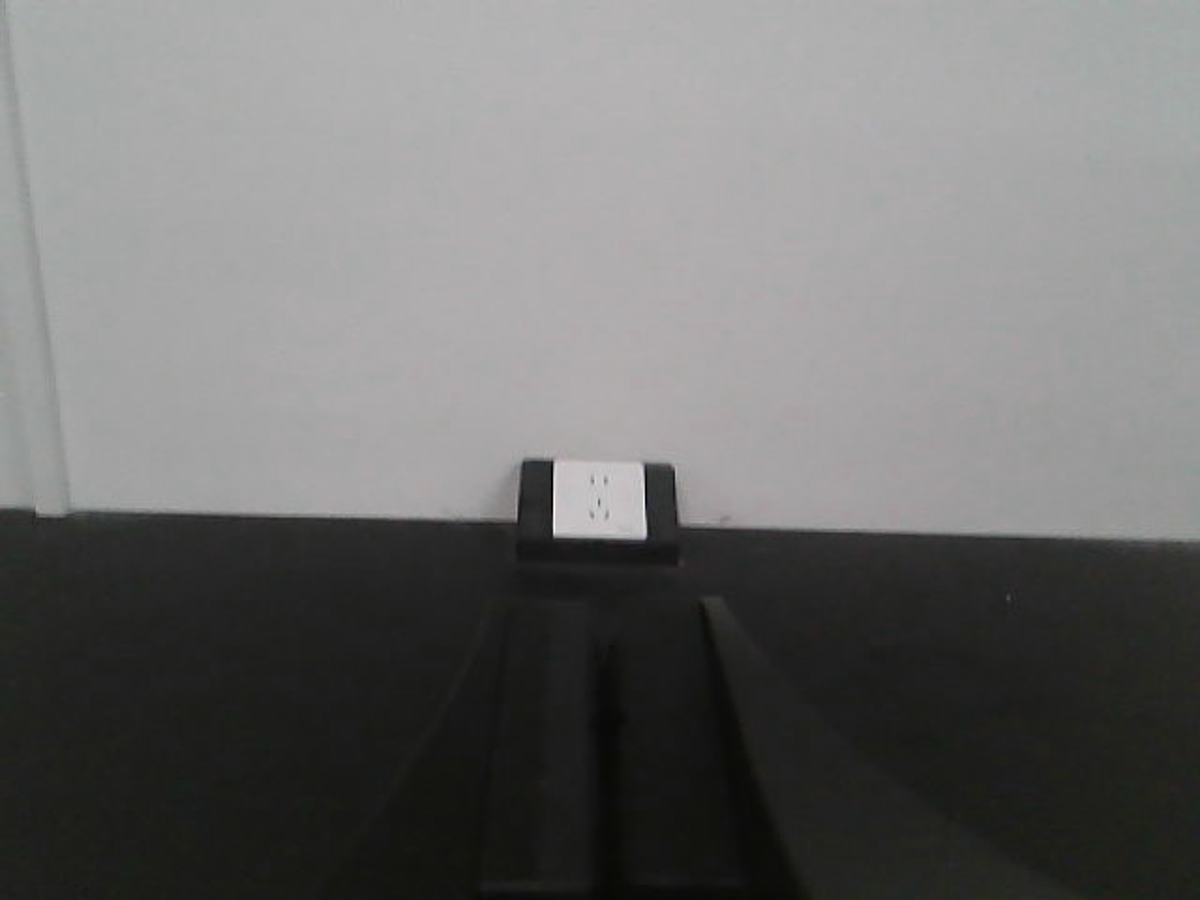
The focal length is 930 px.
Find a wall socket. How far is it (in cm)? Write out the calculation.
Pixel: (597, 495)
Endpoints: (554, 498), (646, 502)
Apparent size = √((646 − 554)² + (502 − 498)²) = 92 px
Physical size ≈ 8.4 cm
Depth = focal length × physical size ÷ apparent size = 930 × 8.4 ÷ 92 = 84.9 cm
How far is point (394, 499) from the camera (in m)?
0.891
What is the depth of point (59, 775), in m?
0.546
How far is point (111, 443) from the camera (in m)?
0.861
